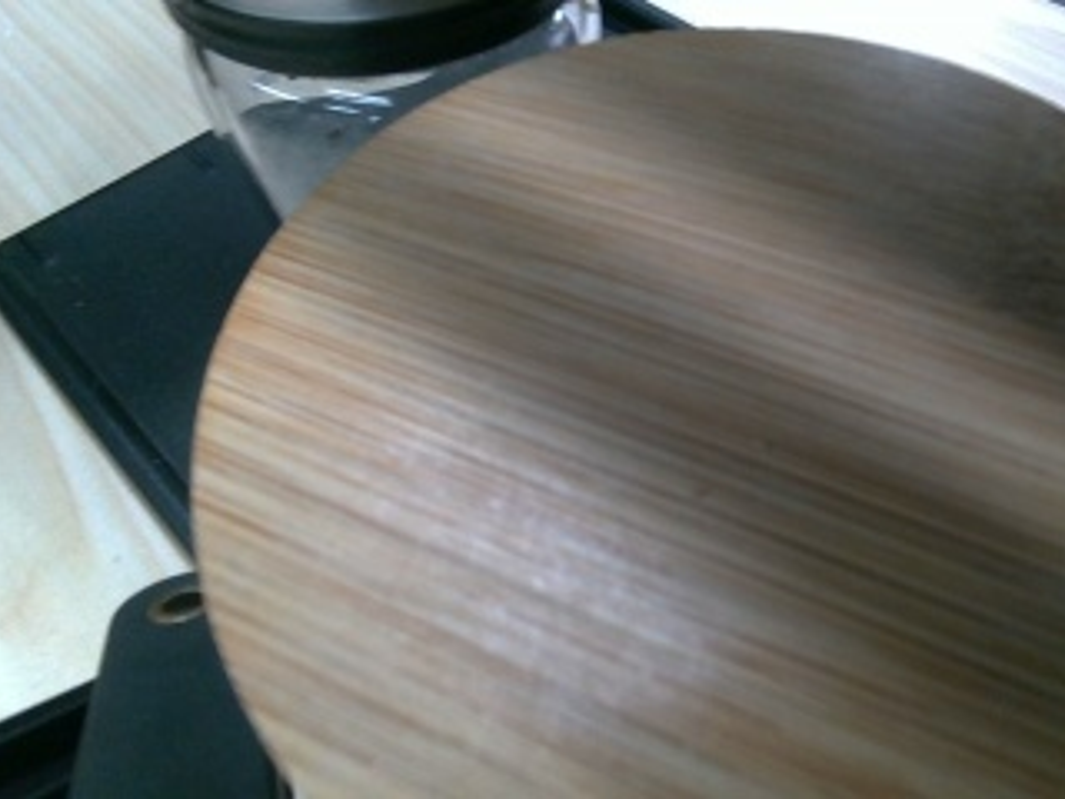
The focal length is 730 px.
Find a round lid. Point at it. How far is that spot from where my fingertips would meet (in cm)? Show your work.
Where the fingertips would meet: at (681, 440), depth ≈ 11.2 cm
Round lid: at (327, 38), depth ≈ 8.3 cm
Forward = object depth − fingertip depth = 8.3 − 11.2 = -2.9 cm
Right of the fingertips ≈ -4.3 cm
Down from the fingertips ≈ -4.8 cm
Total distance = √(forward² + right² + down²) = √((-2.9)² + (-4.3)² + (-4.8)²) = 7.1 cm
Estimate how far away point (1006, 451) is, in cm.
3.8
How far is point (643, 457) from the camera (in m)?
0.038
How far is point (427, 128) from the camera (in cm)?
5.2
